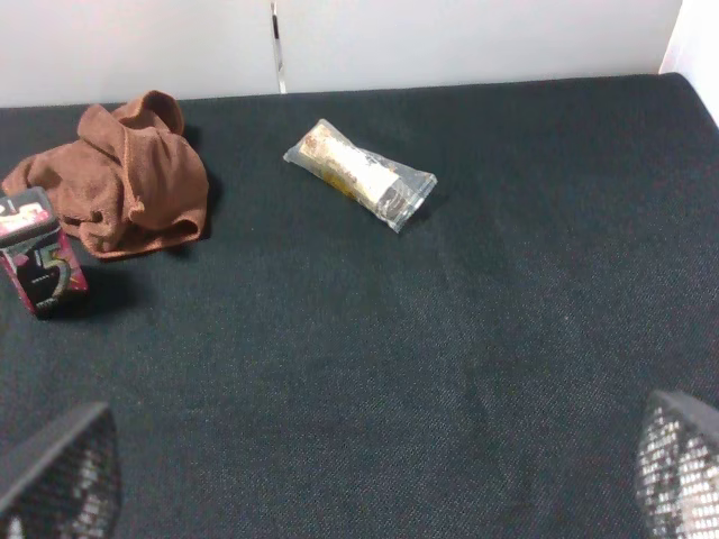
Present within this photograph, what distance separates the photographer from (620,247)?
533 millimetres

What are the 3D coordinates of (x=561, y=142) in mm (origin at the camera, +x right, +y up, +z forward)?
(180, 117, 623)

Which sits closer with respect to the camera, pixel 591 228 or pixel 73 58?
pixel 591 228

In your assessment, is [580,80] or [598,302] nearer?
[598,302]

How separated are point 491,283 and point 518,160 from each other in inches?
5.99

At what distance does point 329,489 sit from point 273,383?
82 millimetres

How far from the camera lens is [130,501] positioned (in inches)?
15.51

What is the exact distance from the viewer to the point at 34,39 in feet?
2.083

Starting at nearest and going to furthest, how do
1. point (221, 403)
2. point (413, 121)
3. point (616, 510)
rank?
1. point (616, 510)
2. point (221, 403)
3. point (413, 121)

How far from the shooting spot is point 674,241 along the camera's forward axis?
0.538 m

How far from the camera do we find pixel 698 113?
654 millimetres

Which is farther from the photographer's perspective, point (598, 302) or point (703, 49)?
point (703, 49)

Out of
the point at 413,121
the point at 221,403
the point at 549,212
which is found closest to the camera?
the point at 221,403

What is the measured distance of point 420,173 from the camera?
1.806ft

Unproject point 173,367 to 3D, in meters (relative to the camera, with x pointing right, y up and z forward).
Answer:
(-0.125, -0.064, 0.456)

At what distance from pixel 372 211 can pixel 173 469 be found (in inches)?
9.78

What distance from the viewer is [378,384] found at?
447 millimetres

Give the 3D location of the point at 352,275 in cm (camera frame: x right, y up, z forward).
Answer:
(-0.8, -0.3, 51.2)

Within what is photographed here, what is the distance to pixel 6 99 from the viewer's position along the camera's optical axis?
0.669 meters

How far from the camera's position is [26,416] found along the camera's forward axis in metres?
0.432

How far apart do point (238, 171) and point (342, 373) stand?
0.755ft

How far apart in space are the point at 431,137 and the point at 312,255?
18.1 centimetres

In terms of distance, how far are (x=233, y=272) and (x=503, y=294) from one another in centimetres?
20.2
